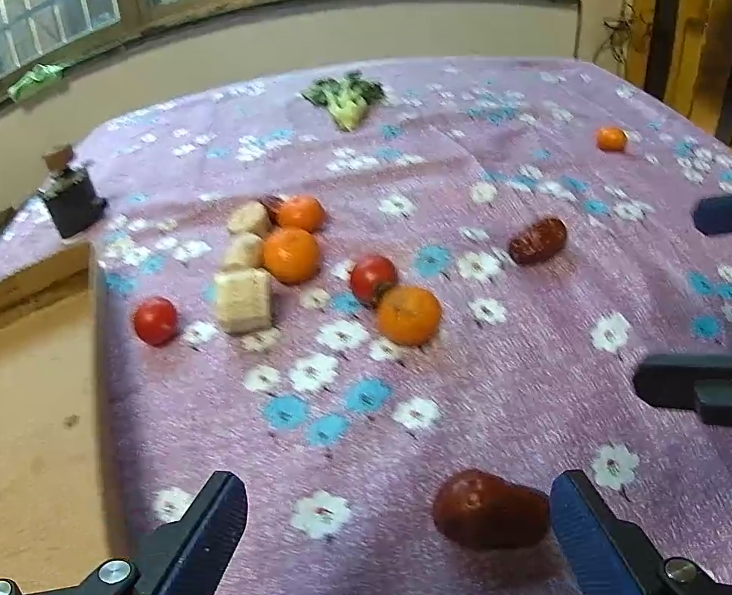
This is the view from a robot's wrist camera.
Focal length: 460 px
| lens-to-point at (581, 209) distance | 32.1 cm |
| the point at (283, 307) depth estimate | 27.9 cm |
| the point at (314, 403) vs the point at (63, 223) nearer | the point at (314, 403) |
